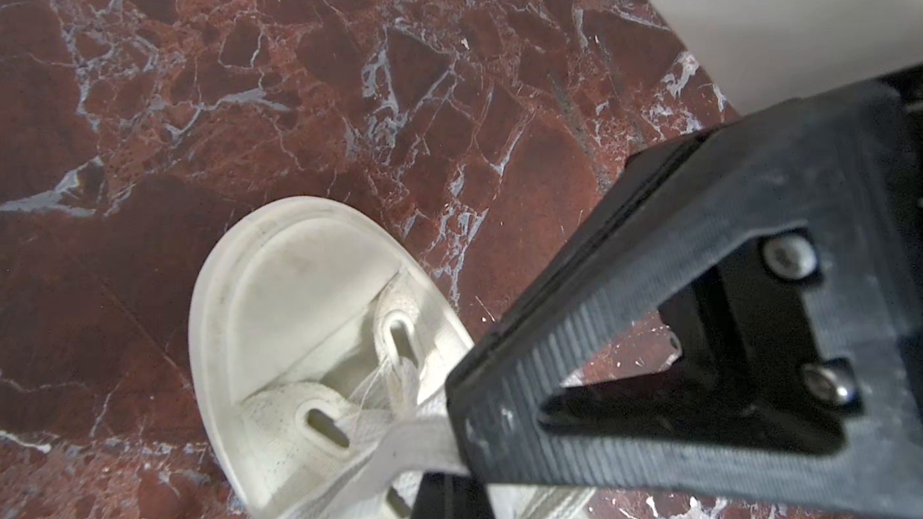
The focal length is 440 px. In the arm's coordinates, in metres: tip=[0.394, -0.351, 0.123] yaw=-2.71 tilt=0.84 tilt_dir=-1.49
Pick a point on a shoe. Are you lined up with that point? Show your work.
Shoe: at (296, 296)
Where the gripper would land if lowered straight down: (389, 445)
Error right in the image ≈ -0.032 m
Error up in the image ≈ 0.045 m
Image right, in the arm's axes = (cos(yaw), sin(yaw)) = (cos(-2.71), sin(-2.71)) = (-0.908, -0.418)
Image up, in the arm's axes = (-sin(yaw), cos(yaw)) = (0.418, -0.908)
Move = error right × image right + error up × image up = -0.032 × (-0.908, -0.418) + 0.045 × (0.418, -0.908) = (0.048, -0.027) m
New position = tip + move = (0.394, -0.351) + (0.048, -0.027) = (0.442, -0.378) m
Length of the move = √(0.048² + (-0.027)²) = 0.055 m
Lined up (within 0.02 m)? 0.055 ≥ 0.02, so no
